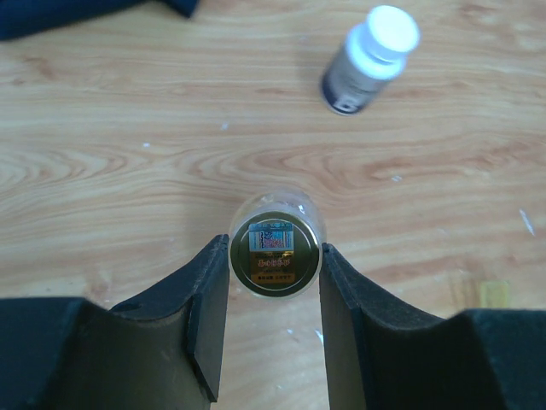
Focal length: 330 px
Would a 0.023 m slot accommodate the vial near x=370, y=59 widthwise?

no

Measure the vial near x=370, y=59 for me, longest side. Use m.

0.091 m

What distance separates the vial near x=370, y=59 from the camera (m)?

0.247 m

